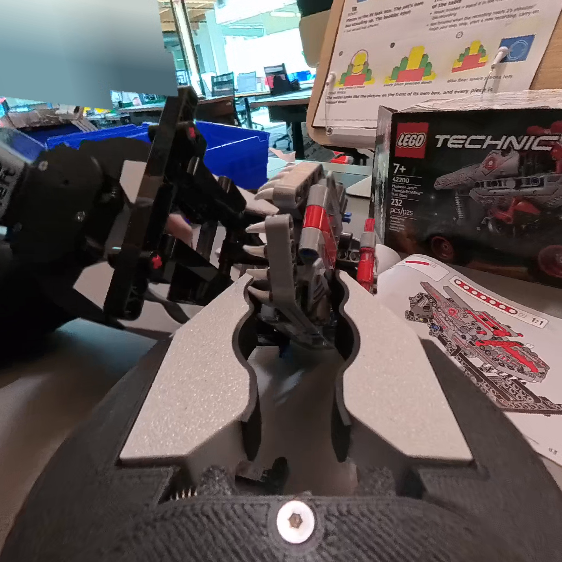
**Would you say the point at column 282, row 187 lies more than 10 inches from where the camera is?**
No.

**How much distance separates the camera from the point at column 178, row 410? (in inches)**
2.8 inches.

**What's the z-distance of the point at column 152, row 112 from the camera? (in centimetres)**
309.3 centimetres.

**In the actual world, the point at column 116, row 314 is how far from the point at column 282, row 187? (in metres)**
0.078 metres.

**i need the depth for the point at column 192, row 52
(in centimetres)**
472.1 centimetres.

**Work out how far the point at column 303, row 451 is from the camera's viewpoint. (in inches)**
7.0 inches.

